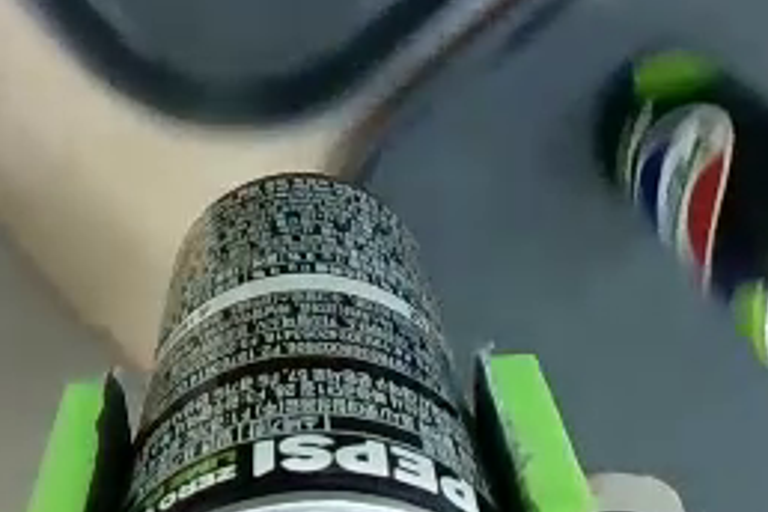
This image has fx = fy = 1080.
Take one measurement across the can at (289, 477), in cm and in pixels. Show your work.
Real size: about 3.9 cm
Opposite edges: (132, 477), (483, 477)
Size in pixels = 483 - 132 = 351 px
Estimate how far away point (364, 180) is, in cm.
32.3
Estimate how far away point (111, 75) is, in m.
0.310
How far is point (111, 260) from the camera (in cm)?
32.9
